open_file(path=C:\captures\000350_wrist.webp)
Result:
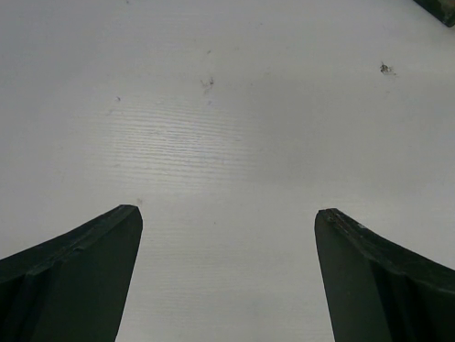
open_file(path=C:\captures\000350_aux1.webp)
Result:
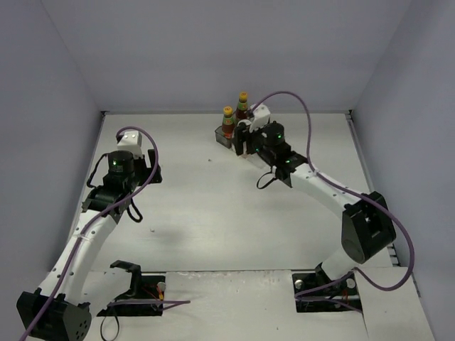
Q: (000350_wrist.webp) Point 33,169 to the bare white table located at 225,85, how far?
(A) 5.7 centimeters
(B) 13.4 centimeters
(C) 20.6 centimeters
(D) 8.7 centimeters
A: C
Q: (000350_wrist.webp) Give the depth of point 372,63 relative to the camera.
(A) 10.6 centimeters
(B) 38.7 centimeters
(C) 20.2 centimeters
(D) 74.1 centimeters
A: B
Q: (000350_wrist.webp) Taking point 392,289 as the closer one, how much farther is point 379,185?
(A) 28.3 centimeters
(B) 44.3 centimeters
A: A
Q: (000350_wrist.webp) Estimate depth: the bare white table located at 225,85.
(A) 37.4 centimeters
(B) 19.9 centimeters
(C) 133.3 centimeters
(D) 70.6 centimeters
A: A
